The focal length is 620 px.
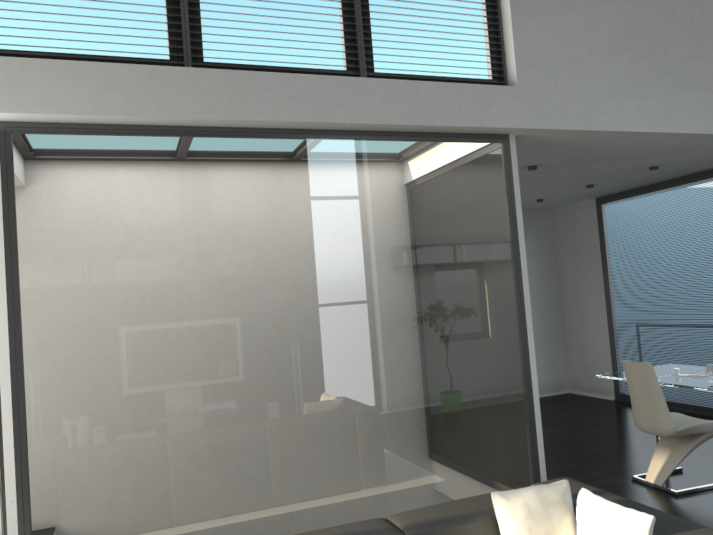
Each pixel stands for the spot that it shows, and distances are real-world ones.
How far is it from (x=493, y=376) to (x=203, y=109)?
2.58 meters

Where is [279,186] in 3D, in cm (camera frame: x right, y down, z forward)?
(-48, -51, 385)

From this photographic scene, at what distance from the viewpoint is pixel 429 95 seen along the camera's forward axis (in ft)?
13.4

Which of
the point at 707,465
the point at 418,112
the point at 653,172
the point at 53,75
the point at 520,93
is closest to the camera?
the point at 53,75

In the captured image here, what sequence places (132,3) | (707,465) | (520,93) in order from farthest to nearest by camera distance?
(707,465), (520,93), (132,3)

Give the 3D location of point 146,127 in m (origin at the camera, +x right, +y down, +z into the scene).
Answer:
(-1.22, -0.81, 3.59)

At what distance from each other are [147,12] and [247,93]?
2.50 feet

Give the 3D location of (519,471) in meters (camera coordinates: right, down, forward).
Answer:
(1.14, 1.42, 4.30)

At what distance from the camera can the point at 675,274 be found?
7179 mm

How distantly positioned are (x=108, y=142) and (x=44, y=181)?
40 centimetres

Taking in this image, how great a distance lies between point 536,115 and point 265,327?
2.42 meters

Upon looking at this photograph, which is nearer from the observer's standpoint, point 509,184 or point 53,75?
point 53,75

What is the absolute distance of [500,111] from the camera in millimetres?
4281

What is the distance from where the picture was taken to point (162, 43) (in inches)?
145

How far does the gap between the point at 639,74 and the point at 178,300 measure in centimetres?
381

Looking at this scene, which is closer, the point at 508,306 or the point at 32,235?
the point at 32,235

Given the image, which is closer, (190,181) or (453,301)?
(190,181)

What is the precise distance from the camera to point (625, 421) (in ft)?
22.7

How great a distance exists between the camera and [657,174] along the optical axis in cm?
676

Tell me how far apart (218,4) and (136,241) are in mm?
1530

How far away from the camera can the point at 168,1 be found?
369 centimetres

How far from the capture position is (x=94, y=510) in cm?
335

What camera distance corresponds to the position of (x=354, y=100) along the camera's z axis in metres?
3.90
